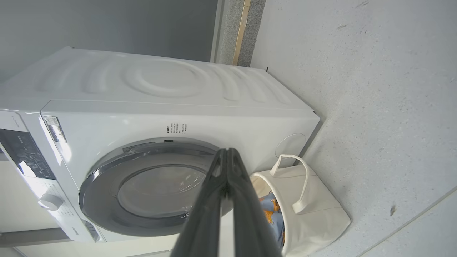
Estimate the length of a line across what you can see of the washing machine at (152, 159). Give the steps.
Actual span ≈ 67.1 cm
Opposite edges: (144, 236), (164, 58)
Span in pixels = √((164 − 144)² + (236 − 58)²) = 179 px
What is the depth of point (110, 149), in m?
0.422
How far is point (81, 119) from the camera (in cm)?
36.1
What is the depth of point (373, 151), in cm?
42.3
